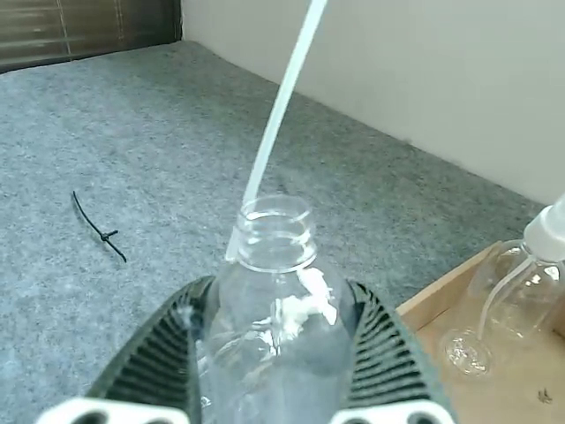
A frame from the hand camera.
In this image, is the spot at pixel <295, 97> over 30 centimeters away from the camera? Return a boolean. True
depth check: the spot at pixel <143, 223> vs the spot at pixel <342, 168>, which is farther The spot at pixel <342, 168> is the farther one.
Compare the depth of the spot at pixel <511, 102> and the spot at pixel <453, 358>. Which is farther? The spot at pixel <511, 102> is deeper.
Tell me the distance from the viewpoint to the spot at pixel <520, 391>. Round it. 25 centimeters or so.
what depth is the spot at pixel <31, 148> at
Round it. 40 centimeters or so.
